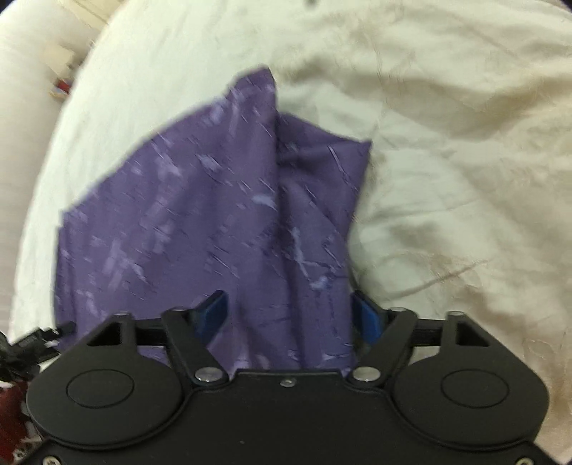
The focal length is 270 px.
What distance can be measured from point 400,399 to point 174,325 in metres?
0.073

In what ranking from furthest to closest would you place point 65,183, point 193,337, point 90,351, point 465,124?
point 65,183
point 465,124
point 193,337
point 90,351

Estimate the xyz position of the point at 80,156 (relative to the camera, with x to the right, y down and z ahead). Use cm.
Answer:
(-48.8, -19.0, 46.4)

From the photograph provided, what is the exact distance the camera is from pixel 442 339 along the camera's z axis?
0.071m

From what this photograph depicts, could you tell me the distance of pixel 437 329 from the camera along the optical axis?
0.261 ft

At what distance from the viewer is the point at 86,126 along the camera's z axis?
0.513 m

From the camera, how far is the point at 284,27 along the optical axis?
21.6cm

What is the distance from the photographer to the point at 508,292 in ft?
0.350

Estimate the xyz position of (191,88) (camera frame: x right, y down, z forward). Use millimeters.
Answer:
(-116, -178, 270)

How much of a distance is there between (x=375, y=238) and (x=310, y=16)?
9.07 inches

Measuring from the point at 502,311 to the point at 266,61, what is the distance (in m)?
0.280

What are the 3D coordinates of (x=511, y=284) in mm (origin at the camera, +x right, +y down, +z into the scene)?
(123, 27, 106)

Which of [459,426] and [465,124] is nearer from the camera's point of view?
[459,426]

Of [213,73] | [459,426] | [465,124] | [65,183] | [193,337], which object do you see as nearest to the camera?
[459,426]

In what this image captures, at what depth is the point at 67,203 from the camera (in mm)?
440

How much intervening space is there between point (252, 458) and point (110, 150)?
47.8 cm

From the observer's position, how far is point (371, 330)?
9.8cm

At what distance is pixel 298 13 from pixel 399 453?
1.074 feet

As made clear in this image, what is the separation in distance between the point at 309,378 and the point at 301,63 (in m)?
0.241

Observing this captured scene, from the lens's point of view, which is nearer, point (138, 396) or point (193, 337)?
point (138, 396)

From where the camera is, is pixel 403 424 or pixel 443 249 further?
pixel 443 249

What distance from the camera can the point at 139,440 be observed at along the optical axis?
0.107ft

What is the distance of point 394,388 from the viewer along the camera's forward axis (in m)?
0.050
